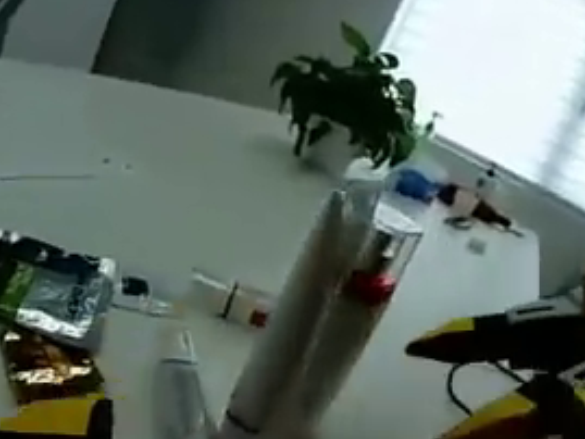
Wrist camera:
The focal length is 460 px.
[request] What depth does the camera see the silver tube at (183,407) at?
A: 12.7 cm
B: 24.8 cm
[reply] B
[request] What depth does the camera see the green packet at (9,277) at?
A: 20.6 cm
B: 45.4 cm
C: 67.4 cm
D: 30.6 cm
[reply] D
[request] What depth does the camera see the crinkled gold wrapper at (46,364) at?
A: 25.5 cm
B: 41.3 cm
C: 15.7 cm
[reply] A
[request] What depth does the camera see the potted plant at (349,103) at?
A: 252.5 cm
B: 104.3 cm
C: 392.8 cm
D: 162.3 cm
[reply] B
[request] What depth does the camera see pixel (438,209) at?
A: 28.2 cm
B: 61.1 cm
C: 132.2 cm
D: 286.1 cm
[reply] C
